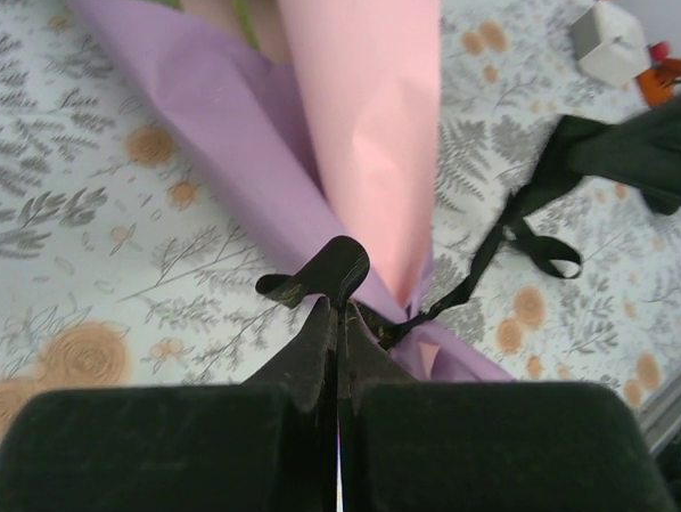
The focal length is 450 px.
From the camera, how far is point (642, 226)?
54.5 centimetres

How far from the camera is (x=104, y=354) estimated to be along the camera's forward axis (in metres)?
0.255

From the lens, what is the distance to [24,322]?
0.791 feet

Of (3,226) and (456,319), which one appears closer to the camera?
(3,226)

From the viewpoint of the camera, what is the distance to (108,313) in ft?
0.856

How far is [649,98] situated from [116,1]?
0.747 metres

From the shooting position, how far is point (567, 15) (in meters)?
0.585

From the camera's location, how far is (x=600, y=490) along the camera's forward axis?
32 millimetres

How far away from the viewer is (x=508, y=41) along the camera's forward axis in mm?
510

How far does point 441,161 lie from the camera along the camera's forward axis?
16.32 inches

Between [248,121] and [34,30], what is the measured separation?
15.4 cm

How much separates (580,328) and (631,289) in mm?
110

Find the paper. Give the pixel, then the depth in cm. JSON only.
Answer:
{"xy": [230, 121], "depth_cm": 26.4}

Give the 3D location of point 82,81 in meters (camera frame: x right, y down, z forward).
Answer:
(-0.168, -0.114, 0.284)

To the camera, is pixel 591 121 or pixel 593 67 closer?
pixel 591 121

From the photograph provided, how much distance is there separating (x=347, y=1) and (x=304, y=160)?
93 millimetres

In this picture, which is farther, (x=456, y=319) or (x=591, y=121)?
(x=456, y=319)

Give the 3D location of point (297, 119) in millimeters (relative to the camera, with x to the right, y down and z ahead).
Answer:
(-29, -92, 300)

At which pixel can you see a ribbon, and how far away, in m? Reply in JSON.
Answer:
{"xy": [329, 270], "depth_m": 0.140}
